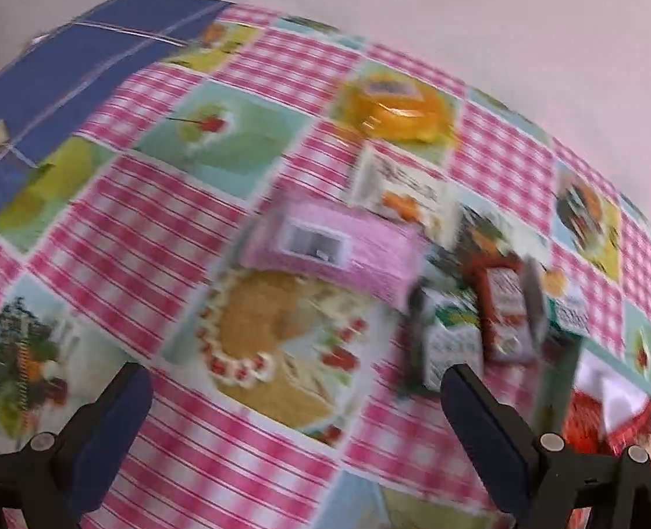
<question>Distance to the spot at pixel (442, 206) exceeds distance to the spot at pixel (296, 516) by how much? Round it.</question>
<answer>10 cm.</answer>
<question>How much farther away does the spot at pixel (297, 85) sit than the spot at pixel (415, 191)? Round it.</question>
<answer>7 cm.</answer>
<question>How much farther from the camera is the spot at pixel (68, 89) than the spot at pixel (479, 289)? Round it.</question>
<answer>5 cm.</answer>
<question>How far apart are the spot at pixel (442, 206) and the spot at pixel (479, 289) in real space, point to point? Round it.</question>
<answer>7 cm.</answer>
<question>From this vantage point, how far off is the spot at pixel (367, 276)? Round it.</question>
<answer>21 cm.</answer>
